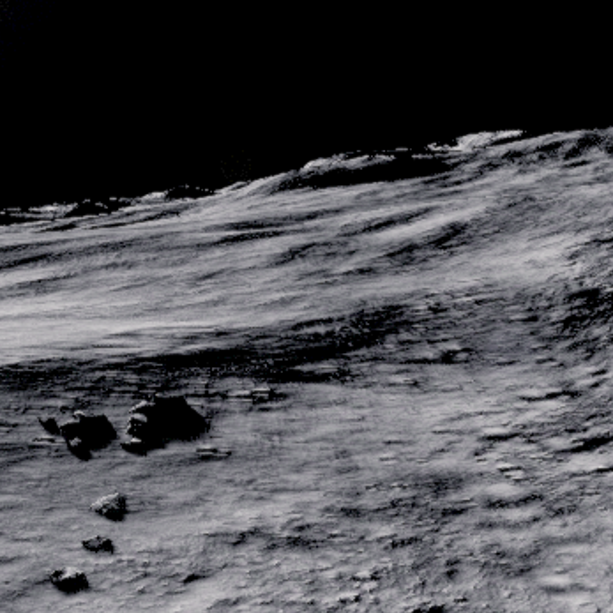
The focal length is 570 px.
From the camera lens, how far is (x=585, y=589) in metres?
10.2

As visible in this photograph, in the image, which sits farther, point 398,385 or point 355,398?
point 398,385

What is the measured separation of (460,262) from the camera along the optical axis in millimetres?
51948

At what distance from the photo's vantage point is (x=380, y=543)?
1203 centimetres

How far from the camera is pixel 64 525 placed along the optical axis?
12306 mm

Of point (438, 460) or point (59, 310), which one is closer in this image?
point (438, 460)

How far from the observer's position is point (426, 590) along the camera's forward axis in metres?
10.2

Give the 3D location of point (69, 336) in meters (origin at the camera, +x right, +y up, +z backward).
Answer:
(-12.22, -1.40, -31.08)

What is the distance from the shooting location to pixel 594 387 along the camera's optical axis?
22.7 m

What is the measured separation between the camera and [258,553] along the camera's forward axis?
11511mm

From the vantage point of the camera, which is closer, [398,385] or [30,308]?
[398,385]

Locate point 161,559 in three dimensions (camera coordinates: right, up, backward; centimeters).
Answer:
(-259, -457, -1123)

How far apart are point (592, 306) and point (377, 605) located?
28939 mm

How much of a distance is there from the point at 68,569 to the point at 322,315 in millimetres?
26821

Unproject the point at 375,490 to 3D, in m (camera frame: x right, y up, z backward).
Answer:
(1.81, -4.58, -14.78)

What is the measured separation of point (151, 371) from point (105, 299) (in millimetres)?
27866

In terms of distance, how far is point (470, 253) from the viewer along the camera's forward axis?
2180 inches

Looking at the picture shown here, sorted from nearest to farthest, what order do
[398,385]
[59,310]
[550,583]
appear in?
[550,583] < [398,385] < [59,310]

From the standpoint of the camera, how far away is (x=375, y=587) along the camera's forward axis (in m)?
10.4

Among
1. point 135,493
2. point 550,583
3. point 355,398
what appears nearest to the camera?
point 550,583

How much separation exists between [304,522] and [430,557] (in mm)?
2870

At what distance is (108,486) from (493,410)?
13.3m

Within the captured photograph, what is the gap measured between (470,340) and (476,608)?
69.4ft
